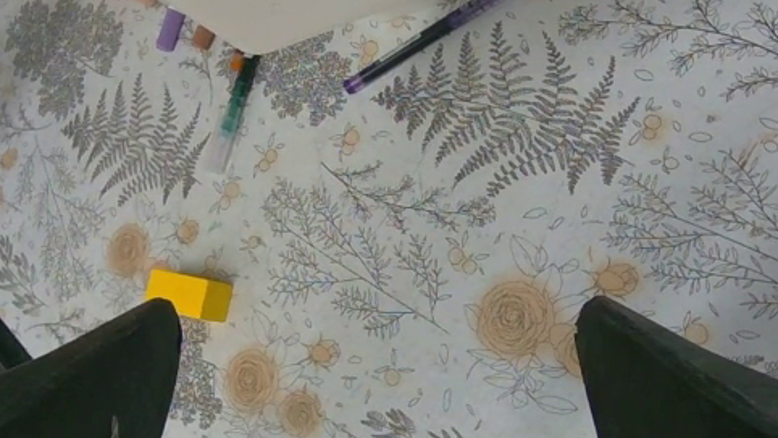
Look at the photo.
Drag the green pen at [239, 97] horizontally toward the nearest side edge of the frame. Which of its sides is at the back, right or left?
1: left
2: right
2
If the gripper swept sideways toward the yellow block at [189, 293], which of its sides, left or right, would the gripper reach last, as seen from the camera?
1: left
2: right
1
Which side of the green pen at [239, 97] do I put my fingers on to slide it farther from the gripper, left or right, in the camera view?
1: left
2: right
2
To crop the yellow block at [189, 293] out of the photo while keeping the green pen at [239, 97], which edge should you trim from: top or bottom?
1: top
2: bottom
2
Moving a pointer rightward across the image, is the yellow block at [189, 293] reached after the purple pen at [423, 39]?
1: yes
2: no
2
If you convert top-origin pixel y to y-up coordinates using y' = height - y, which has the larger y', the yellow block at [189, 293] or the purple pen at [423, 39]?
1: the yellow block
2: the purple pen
2
